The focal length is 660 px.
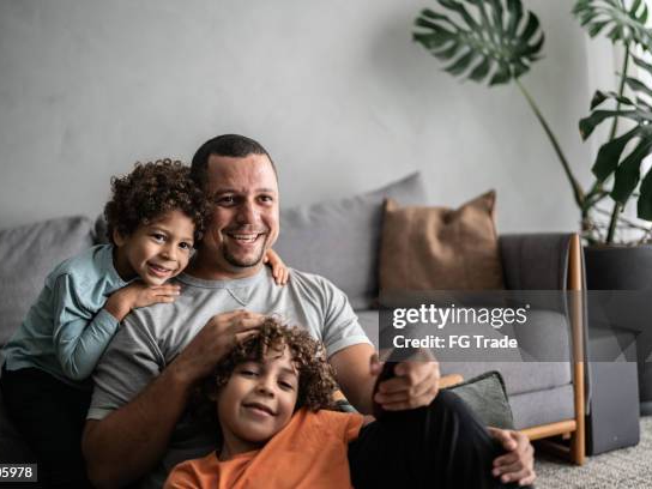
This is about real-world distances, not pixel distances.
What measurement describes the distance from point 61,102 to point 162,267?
4.55 feet

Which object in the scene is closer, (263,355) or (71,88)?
(263,355)

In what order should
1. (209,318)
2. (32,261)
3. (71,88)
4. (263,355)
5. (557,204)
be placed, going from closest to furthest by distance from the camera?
1. (263,355)
2. (209,318)
3. (32,261)
4. (71,88)
5. (557,204)

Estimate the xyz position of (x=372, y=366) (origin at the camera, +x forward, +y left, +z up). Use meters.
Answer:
(1.02, -0.07, -0.19)

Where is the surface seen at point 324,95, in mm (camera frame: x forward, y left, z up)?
(2799, 8, 633)

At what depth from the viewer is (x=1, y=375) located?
145 centimetres

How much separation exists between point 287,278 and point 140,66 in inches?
57.0

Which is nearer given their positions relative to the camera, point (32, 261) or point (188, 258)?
point (188, 258)

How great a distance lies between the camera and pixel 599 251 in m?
2.42

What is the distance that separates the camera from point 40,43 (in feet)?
7.83

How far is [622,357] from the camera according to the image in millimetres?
2233

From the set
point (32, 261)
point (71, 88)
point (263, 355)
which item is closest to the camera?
point (263, 355)

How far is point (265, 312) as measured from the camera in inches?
53.4

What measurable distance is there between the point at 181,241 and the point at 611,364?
152 centimetres

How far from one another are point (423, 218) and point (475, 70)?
0.85 metres

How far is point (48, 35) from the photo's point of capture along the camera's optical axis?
2394 mm

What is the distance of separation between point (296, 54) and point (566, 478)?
1.87m

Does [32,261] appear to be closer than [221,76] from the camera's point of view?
Yes

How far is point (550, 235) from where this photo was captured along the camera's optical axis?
2177 millimetres

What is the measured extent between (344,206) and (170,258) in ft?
4.16

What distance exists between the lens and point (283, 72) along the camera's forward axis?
273cm

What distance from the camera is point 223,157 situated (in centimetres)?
141

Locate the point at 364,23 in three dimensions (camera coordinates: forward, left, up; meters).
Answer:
(2.86, -0.17, 0.96)
